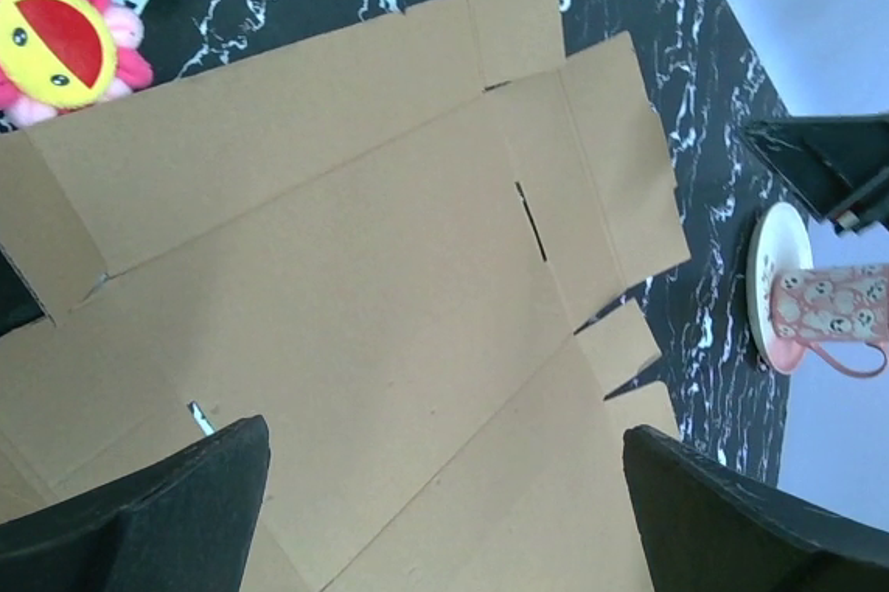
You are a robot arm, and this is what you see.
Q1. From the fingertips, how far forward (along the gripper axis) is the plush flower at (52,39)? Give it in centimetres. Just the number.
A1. 13.3

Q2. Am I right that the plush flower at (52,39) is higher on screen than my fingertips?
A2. yes

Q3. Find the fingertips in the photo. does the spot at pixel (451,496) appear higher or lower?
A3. lower

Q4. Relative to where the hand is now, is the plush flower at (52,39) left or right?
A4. left

